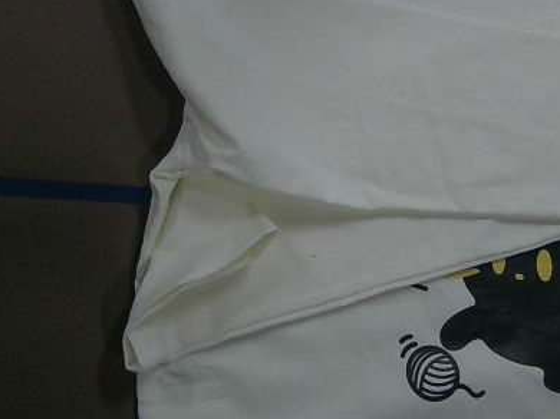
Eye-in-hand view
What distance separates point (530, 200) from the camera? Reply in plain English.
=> Looks like 40.9 cm.
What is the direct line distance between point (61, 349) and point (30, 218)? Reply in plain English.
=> 7.1 cm
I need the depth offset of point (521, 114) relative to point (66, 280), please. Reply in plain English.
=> Just about 7.0 cm.
